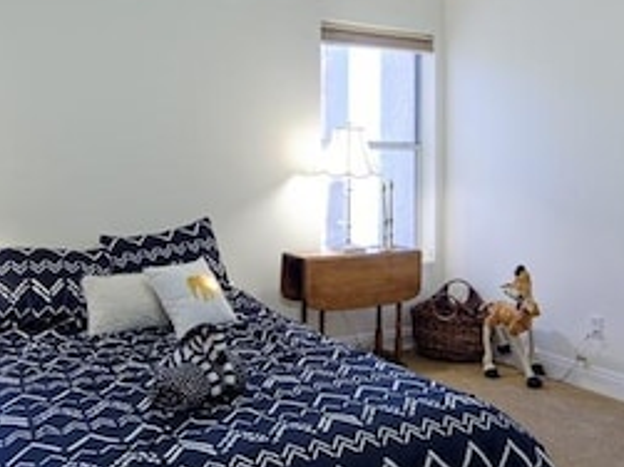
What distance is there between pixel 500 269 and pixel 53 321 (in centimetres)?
271

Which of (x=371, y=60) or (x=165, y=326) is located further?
(x=371, y=60)

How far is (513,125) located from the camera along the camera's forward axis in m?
4.30

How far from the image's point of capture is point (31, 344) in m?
2.79

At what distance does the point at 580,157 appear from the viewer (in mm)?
3912

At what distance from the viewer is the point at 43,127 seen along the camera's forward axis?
345 centimetres

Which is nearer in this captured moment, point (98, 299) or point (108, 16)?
point (98, 299)

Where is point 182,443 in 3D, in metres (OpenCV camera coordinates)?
(-0.34, 0.55, 1.92)

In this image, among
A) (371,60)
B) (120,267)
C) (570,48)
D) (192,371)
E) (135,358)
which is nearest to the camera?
(192,371)

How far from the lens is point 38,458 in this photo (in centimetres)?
182

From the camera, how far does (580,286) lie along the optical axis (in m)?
3.99

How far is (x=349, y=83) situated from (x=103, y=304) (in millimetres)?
2295

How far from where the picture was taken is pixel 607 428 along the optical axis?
339 cm

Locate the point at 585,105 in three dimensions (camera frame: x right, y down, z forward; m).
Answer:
(1.49, -0.71, 3.86)

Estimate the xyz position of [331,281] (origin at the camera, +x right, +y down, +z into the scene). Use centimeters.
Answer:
(11, 26, 402)

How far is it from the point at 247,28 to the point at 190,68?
0.43 meters

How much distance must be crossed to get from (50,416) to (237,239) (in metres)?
2.06

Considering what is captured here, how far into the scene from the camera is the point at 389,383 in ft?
7.84

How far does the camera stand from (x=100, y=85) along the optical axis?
3.57 m

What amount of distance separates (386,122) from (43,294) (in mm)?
2577

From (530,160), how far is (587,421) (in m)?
1.51

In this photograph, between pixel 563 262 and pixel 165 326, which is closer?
pixel 165 326

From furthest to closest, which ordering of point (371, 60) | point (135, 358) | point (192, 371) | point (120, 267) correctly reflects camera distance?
point (371, 60) → point (120, 267) → point (135, 358) → point (192, 371)
